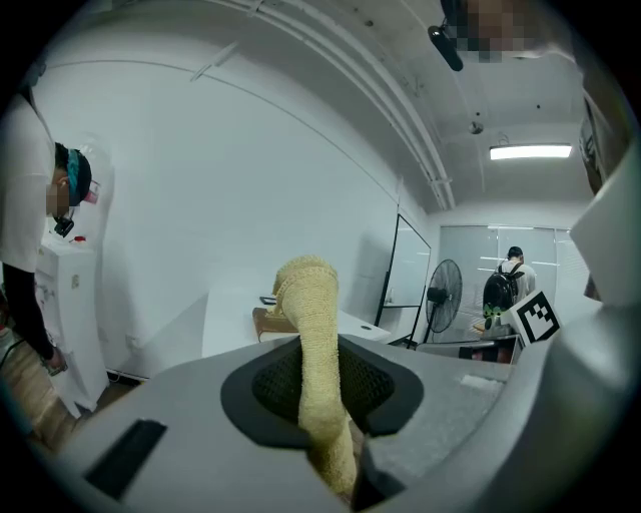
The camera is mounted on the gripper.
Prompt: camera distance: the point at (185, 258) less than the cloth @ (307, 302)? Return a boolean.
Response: False

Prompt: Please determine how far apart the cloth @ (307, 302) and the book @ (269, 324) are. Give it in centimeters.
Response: 50.5 cm

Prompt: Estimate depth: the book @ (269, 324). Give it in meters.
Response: 0.517 m

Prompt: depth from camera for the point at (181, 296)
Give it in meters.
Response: 0.662 m

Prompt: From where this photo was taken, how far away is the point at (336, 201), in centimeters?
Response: 129.6 cm

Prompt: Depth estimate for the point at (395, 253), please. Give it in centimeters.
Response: 137.7 cm

